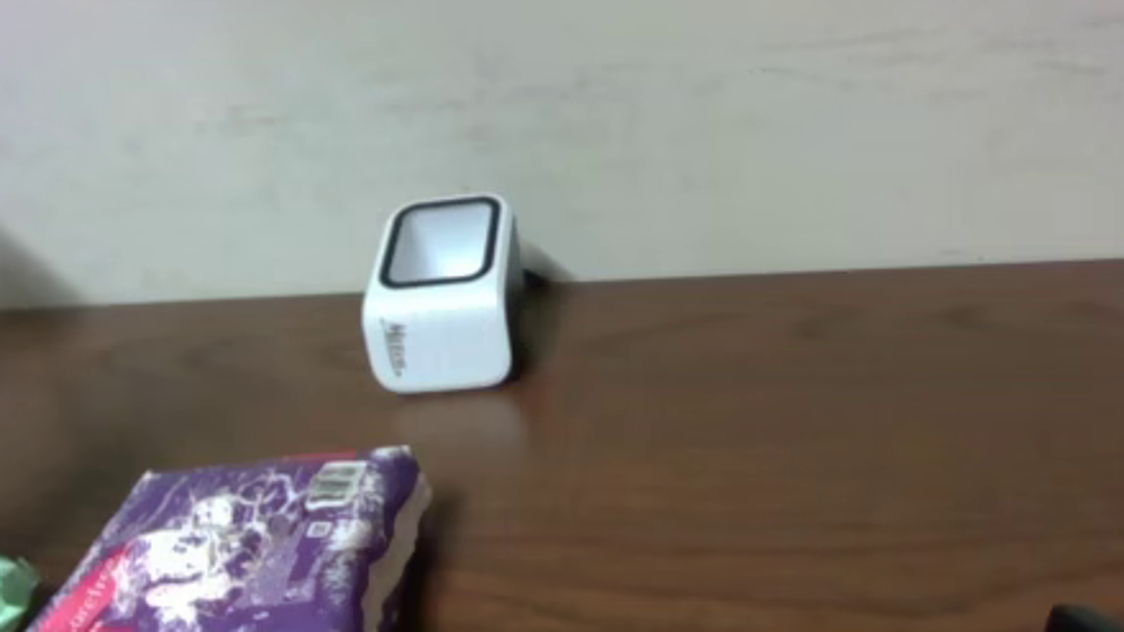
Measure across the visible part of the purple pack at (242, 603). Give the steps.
Actual size ≈ 12.6 cm
Edge pixels: (39, 614), (394, 596)
Size in the image = √((394 − 39)² + (614 − 596)²) = 355 px
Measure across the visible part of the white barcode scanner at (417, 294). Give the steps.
Actual size ≈ 9.1 cm
Edge pixels: (364, 294), (515, 294)
Size in the image = 515 − 364 = 151 px
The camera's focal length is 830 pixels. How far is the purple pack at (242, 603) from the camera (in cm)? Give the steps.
Distance = focal length × actual size ÷ size in the image = 830 × 12.6 ÷ 355 = 29.5 cm
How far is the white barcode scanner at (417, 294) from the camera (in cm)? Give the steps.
Distance = focal length × actual size ÷ size in the image = 830 × 9.1 ÷ 151 = 50.0 cm
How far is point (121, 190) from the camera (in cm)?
67.4
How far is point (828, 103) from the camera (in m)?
0.54
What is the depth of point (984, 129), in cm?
52.7
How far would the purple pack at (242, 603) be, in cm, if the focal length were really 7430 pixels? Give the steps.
Distance = focal length × actual size ÷ size in the image = 7430 × 12.6 ÷ 355 = 263.7 cm
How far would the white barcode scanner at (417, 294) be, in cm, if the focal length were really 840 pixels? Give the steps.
Distance = focal length × actual size ÷ size in the image = 840 × 9.1 ÷ 151 = 50.6 cm
